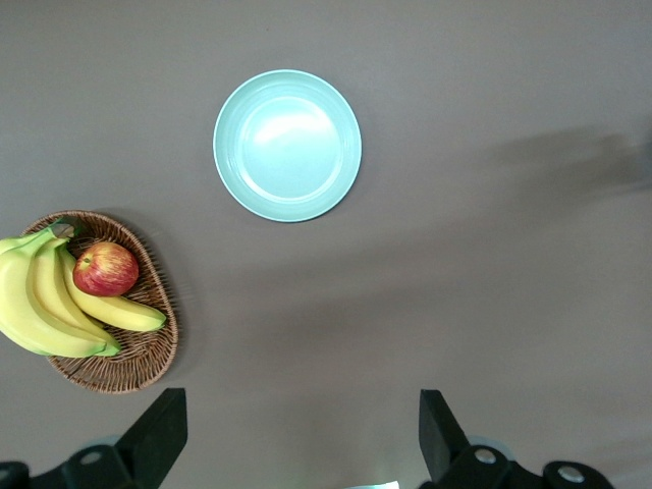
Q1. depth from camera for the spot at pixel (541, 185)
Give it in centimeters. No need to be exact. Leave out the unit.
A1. 56

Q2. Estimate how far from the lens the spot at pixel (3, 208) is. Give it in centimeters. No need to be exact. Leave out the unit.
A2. 56

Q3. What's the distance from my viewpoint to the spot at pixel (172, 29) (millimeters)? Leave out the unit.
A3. 517

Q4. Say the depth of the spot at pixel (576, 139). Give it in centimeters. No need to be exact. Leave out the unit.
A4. 55

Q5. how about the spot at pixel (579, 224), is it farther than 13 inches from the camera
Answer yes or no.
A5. yes

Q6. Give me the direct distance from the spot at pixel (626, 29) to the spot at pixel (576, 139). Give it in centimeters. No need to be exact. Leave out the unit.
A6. 15

